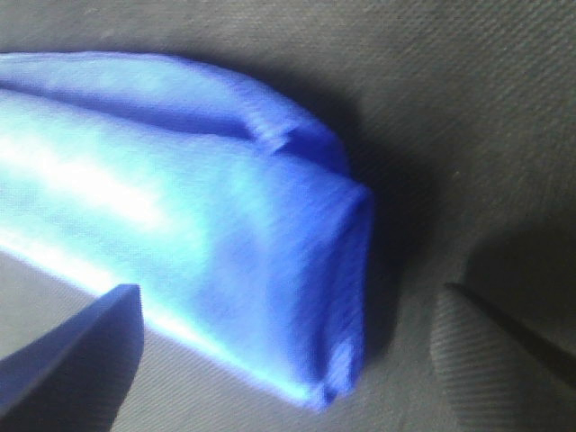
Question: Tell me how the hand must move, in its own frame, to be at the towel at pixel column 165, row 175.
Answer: 3.6 cm left, 3.2 cm up, 2.6 cm forward

